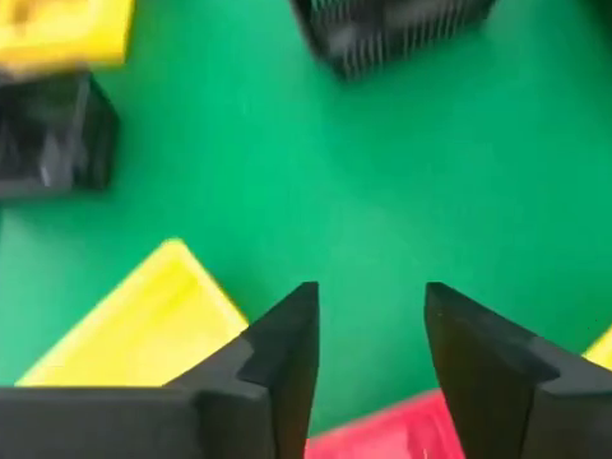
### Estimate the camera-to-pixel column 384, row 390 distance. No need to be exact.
Approx. 270 millimeters.

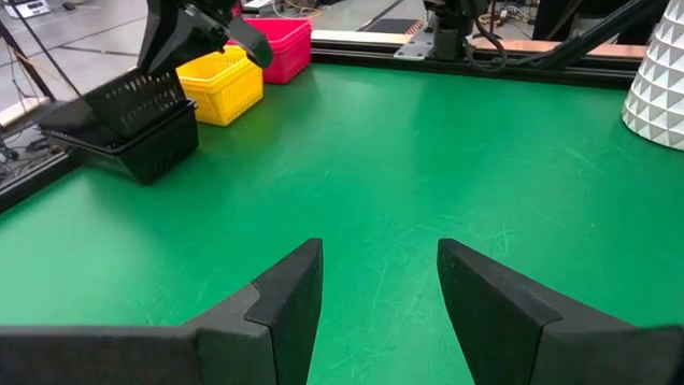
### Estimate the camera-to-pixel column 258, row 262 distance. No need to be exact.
Approx. 287 millimeters.

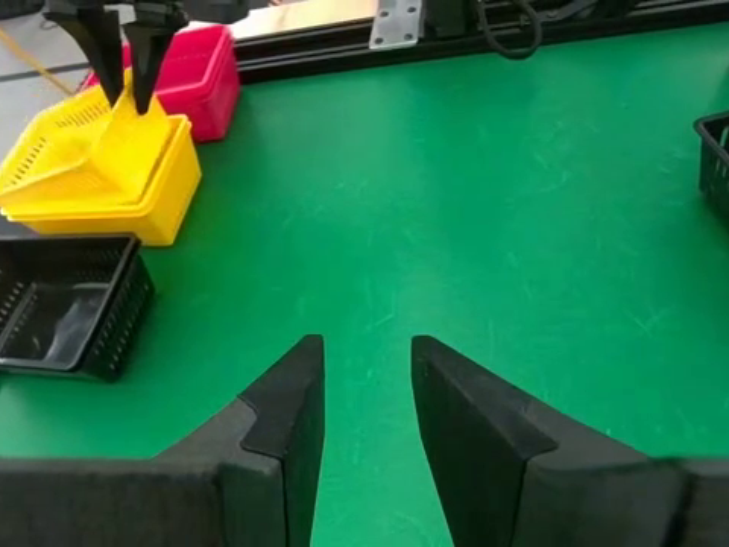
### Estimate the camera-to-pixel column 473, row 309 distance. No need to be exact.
Approx. 336 millimeters.

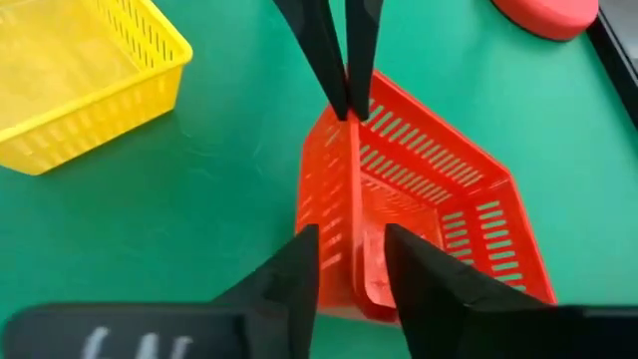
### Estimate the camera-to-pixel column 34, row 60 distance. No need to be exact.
Approx. 207 millimeters.

